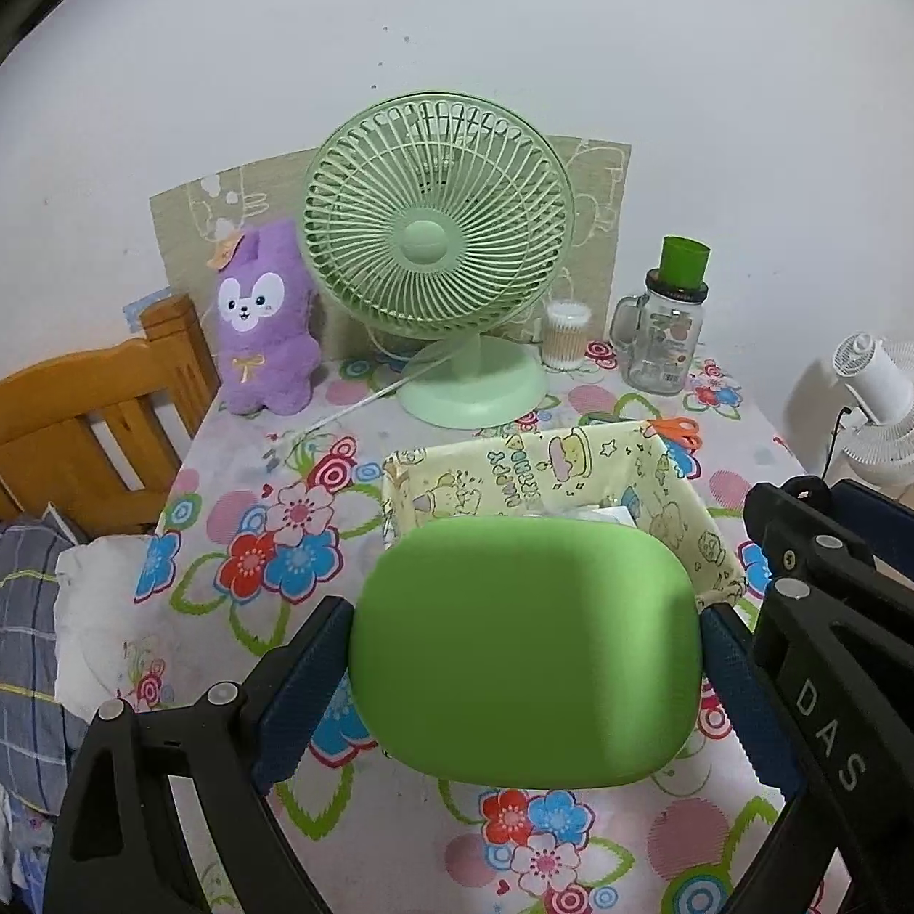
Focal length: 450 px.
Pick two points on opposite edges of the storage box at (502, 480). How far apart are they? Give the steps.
True size ≈ 21.8 cm
Opposite edges: (387, 458), (715, 523)
Apparent size = sqrt((715 - 387)^2 + (523 - 458)^2) = 334 px
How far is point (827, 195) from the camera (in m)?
0.481
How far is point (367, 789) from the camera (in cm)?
22.3
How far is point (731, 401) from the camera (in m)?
0.532
